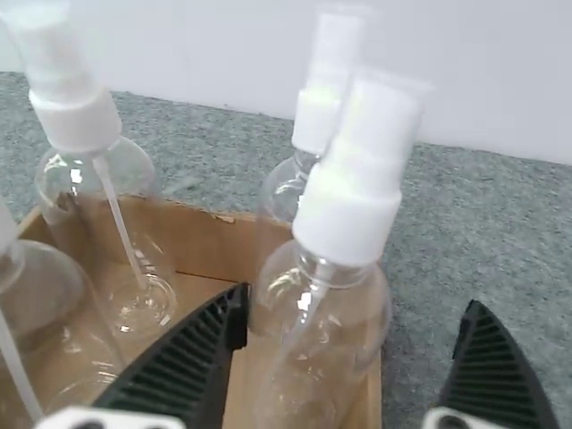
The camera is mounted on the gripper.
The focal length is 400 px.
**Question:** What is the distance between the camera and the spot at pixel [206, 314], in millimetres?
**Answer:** 107mm

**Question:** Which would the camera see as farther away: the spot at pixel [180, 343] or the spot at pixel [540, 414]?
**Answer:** the spot at pixel [180, 343]

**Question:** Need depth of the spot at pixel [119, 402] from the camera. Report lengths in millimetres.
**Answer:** 78mm

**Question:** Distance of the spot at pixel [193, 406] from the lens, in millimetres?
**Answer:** 82mm

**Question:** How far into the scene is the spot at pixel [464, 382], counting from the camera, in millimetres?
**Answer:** 79mm

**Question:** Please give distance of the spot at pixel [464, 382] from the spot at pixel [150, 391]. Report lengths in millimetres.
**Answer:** 62mm

